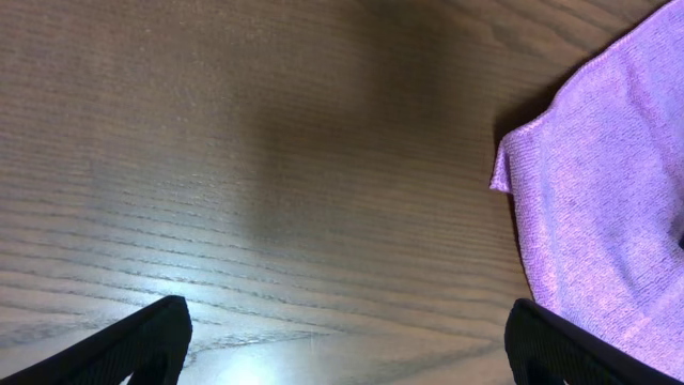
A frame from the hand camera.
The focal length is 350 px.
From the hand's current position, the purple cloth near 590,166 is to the right.
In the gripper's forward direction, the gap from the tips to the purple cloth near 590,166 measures 5 inches.
